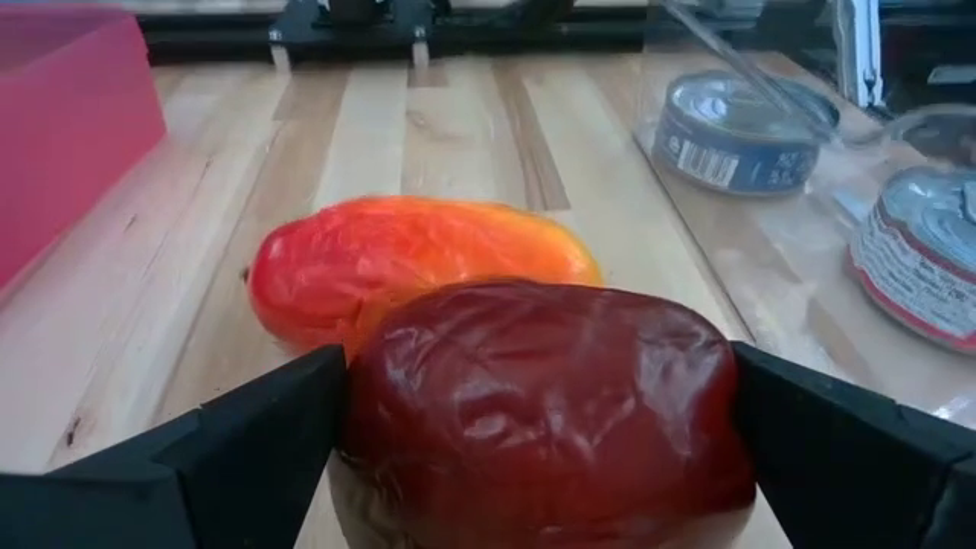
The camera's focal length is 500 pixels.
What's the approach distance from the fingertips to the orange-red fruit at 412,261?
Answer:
About 1.7 inches, forward only.
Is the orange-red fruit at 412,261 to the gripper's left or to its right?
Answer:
Pretty sure it's left.
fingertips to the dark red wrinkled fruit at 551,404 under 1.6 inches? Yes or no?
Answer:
yes
